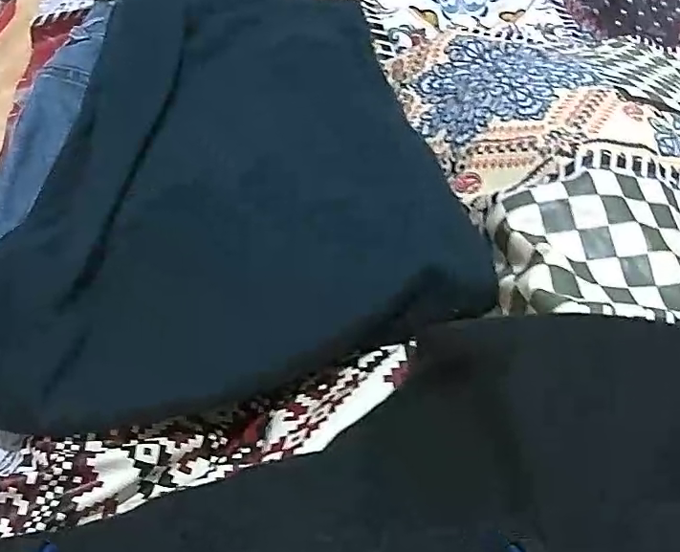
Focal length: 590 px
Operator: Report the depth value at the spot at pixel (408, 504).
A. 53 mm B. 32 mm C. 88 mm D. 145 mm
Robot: D.
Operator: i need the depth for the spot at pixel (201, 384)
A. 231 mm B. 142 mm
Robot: A.
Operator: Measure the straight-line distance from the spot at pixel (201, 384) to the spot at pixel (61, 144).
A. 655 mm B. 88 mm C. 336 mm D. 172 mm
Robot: D.
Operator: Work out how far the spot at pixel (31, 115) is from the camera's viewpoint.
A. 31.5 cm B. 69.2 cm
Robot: A.
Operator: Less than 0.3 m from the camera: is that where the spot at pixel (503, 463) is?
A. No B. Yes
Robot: B.
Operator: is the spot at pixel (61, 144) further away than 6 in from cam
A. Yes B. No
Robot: A.
